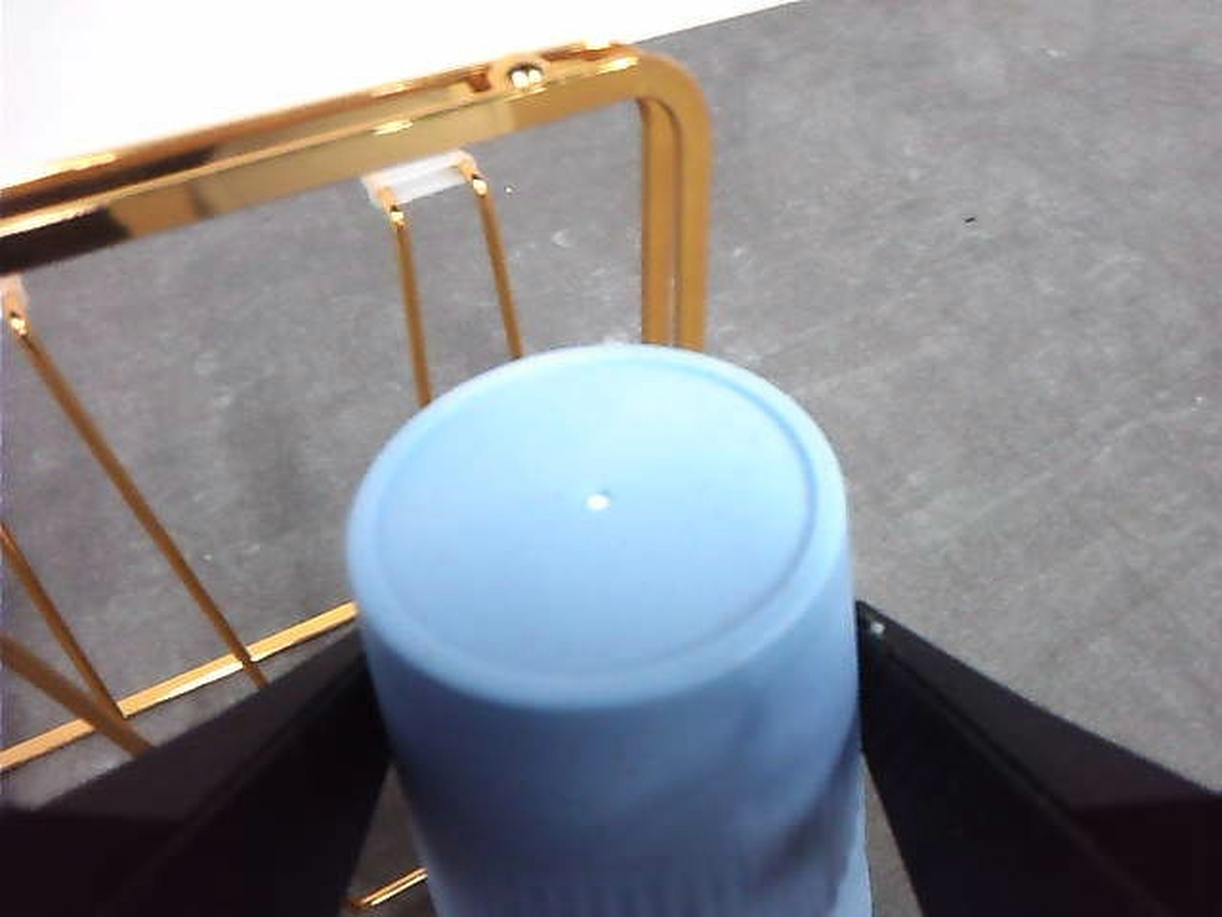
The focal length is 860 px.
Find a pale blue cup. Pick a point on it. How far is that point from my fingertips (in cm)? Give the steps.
Where the fingertips would meet: at (624, 635), depth ≈ 13.3 cm
Pale blue cup: at (600, 572), depth ≈ 8.8 cm
Forward = object depth − fingertip depth = 8.8 − 13.3 = -4.5 cm
Right of the fingertips ≈ -0.2 cm
Down from the fingertips ≈ -1.5 cm
Distance = √(forward² + right² + down²) = √((-4.5)² + (-0.2)² + (-1.5)²) = 4.7 cm
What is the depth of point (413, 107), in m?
0.111
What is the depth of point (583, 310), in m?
0.388
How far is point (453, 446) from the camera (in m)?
0.102
